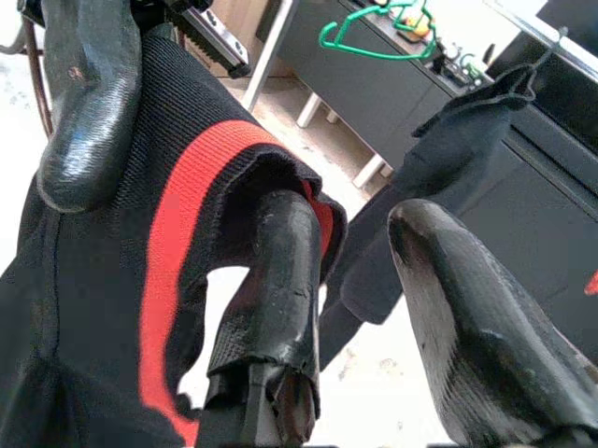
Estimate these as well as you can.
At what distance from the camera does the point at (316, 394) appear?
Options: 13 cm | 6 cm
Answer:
6 cm
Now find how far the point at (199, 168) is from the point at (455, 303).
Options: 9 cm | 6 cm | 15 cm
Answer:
6 cm
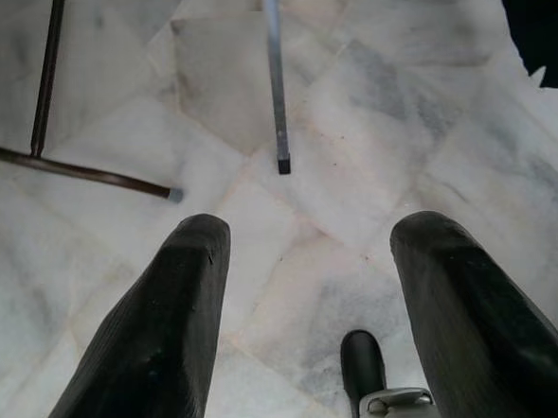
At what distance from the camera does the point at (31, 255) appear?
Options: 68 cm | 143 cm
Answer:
68 cm
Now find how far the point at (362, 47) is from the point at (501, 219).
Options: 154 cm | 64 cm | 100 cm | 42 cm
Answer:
42 cm
